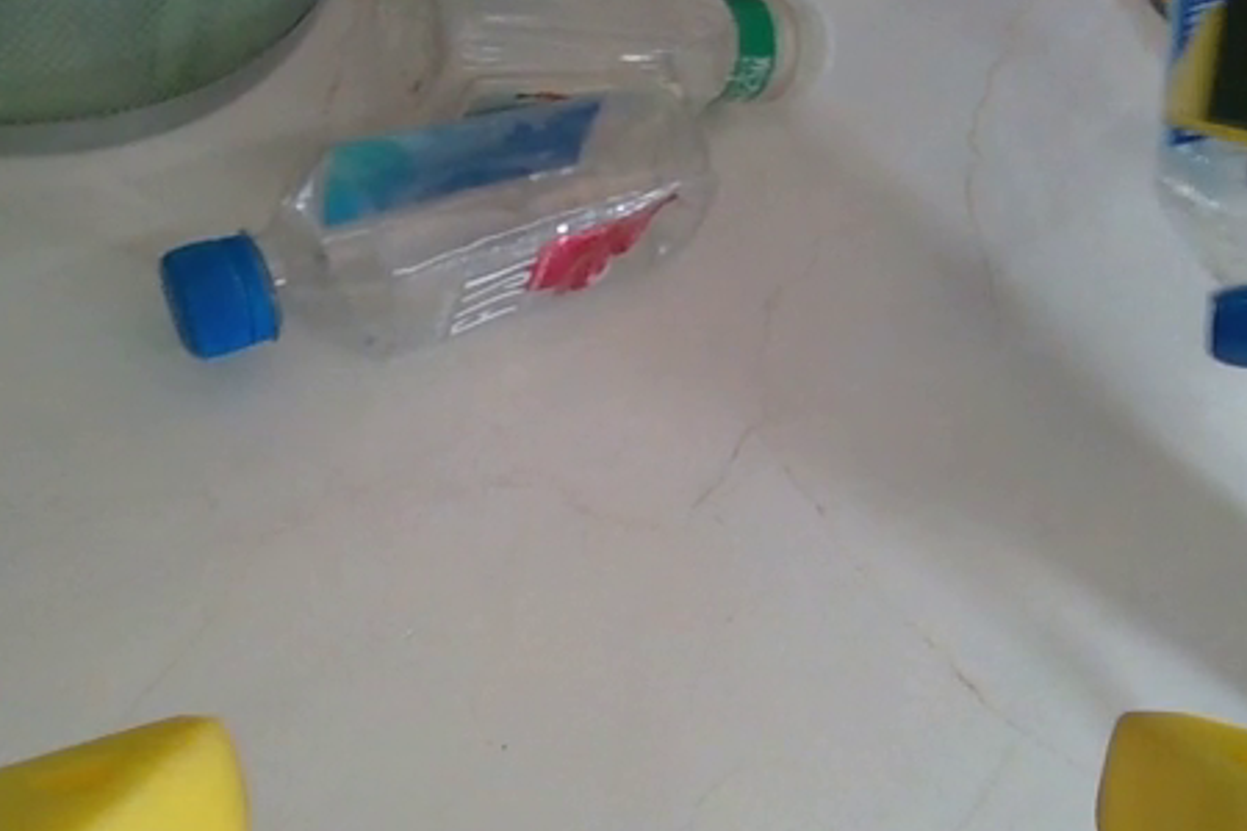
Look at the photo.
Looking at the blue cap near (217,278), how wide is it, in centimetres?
2.5 centimetres or so.

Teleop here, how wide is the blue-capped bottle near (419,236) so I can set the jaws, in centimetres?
About 5.9 centimetres, judging by the image.

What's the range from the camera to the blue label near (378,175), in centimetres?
Maybe 29.3 centimetres.

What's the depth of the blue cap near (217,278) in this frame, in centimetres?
Depth: 27.7 centimetres.

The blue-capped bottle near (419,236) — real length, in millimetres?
I'd put the blue-capped bottle near (419,236) at 159 millimetres.

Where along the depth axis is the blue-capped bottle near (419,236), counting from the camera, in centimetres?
The depth is 29.2 centimetres.

